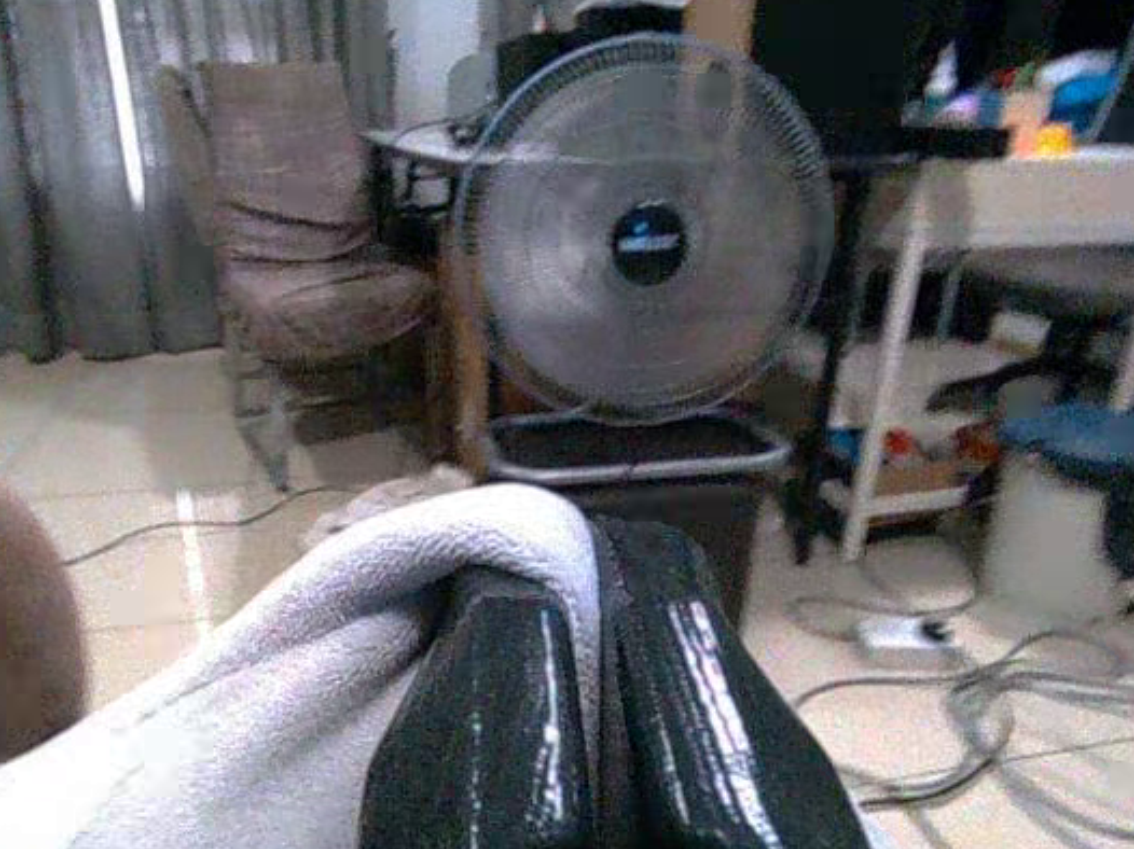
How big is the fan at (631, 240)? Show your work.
True size ≈ 45.8 cm
Endpoints: (521, 385), (760, 72)
Apparent size = √((760 − 521)² + (385 − 72)²) = 394 px
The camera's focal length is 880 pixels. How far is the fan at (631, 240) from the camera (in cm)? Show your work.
Distance = focal length × true size / apparent size = 880 × 45.8 / 394 = 102.3 cm
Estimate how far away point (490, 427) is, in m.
1.225
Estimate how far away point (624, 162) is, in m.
1.023
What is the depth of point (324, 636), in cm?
9.3
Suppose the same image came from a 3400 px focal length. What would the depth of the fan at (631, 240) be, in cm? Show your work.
Distance = focal length × true size / apparent size = 3400 × 45.8 / 394 = 395.2 cm
